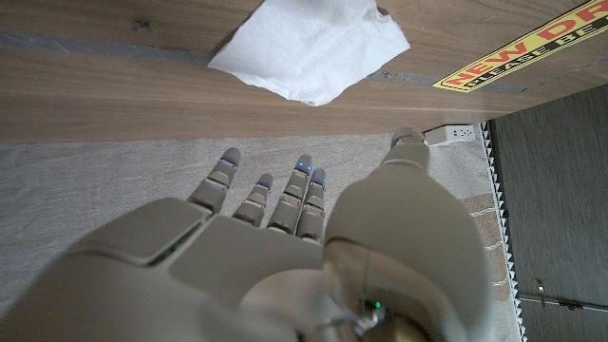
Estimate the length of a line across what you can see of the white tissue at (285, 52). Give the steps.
Real span ≈ 18.4 cm
Edges: (218, 52), (400, 52)
Span in the image = 400 - 218 = 182 px
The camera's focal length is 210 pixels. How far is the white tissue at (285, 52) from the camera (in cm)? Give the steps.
Depth = focal length · real span / span in the image = 210 · 18.4 / 182 = 21.2 cm
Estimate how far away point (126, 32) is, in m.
0.159
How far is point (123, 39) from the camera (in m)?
0.165
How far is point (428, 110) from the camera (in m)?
0.468
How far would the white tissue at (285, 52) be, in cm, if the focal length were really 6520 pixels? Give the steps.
Depth = focal length · real span / span in the image = 6520 · 18.4 / 182 = 659.2 cm
